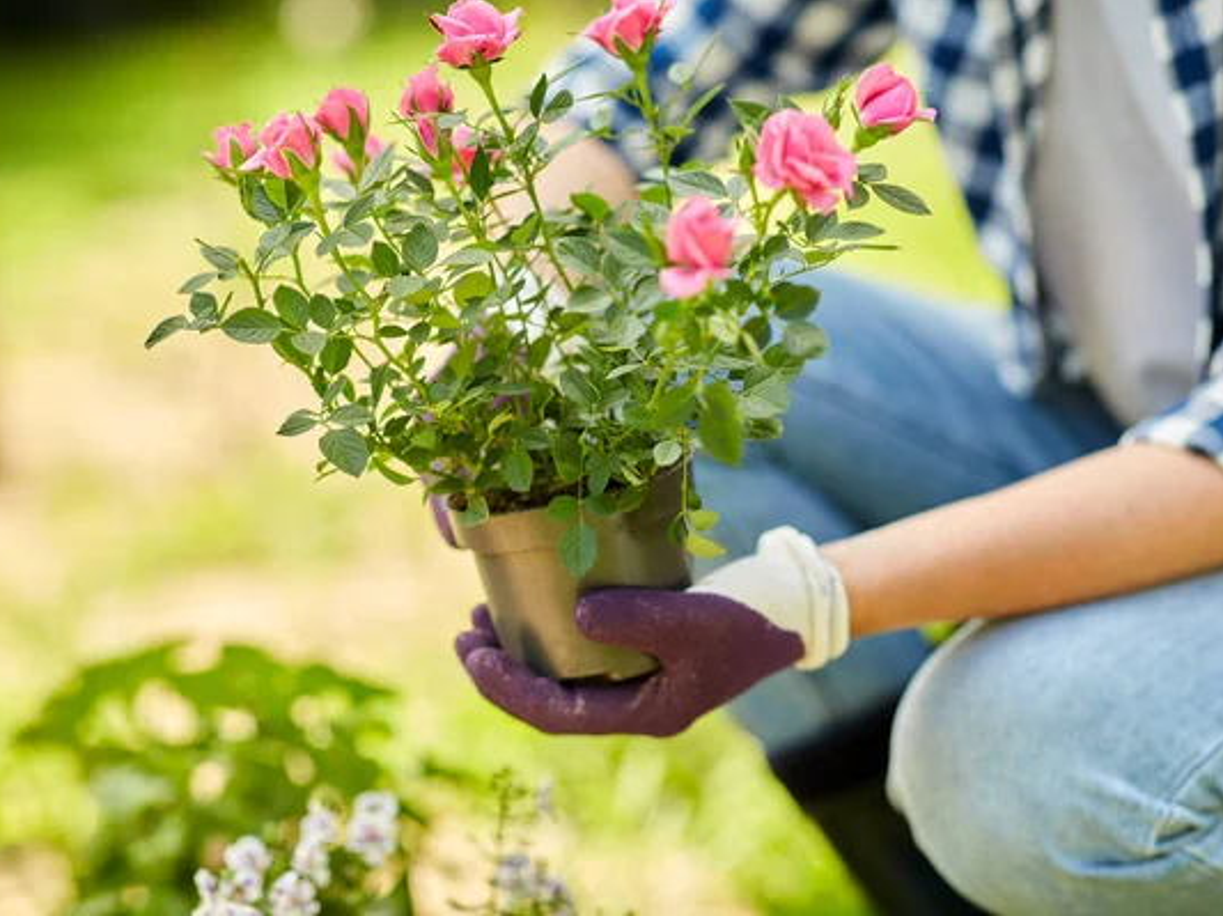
range to the pot rim:
1.32 m
depth to the flower pot @ (556, 591):
1.34 m
the gardening glove @ (682, 639) or the green leaf @ (721, 423) in front:
The green leaf
the green leaf @ (721, 423) → the flower pot @ (556, 591) length:
0.21 m
the pink rose @ (804, 159) camera depth:
1.14 m
the point at (118, 682) distance to camera:
1.66 m
lens-to-point at (1109, 285) distance:
1.64 m
